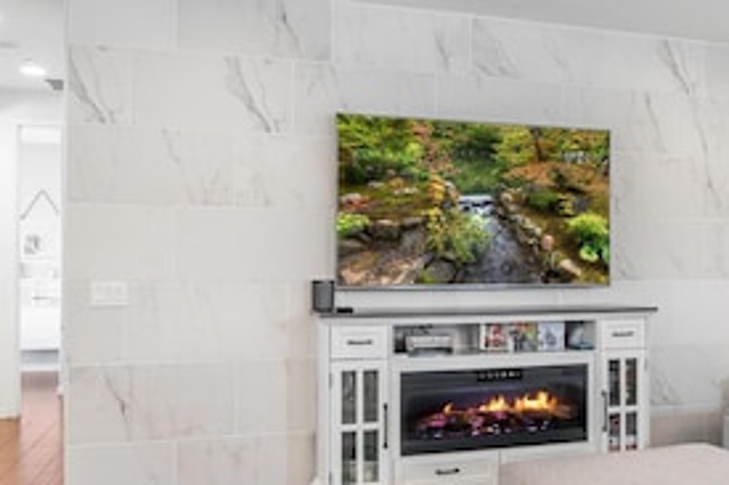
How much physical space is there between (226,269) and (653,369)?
2.63 meters

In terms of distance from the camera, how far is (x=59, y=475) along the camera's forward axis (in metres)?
5.00

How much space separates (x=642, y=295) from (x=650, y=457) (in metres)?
1.87

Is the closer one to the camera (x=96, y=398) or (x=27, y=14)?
(x=96, y=398)

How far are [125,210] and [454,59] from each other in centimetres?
195

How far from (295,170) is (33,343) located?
746 cm

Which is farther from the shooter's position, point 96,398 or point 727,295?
point 727,295

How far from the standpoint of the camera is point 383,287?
434cm

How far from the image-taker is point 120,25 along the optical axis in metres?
4.23

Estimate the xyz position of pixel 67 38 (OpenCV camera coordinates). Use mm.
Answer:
(-1419, -994, 4200)

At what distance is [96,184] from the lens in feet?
13.8

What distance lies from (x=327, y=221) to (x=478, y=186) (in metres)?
0.86

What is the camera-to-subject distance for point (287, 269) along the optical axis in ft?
14.3

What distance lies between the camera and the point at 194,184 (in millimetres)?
4279

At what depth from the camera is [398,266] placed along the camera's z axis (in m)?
4.35

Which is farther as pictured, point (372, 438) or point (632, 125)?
point (632, 125)

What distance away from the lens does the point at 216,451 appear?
13.9ft

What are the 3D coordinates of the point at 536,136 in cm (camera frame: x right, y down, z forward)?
(101, -61, 451)

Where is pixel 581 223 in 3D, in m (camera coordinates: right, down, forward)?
(1.29, -0.11, 4.57)

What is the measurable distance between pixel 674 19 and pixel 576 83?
670 millimetres

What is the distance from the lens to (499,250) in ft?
14.7
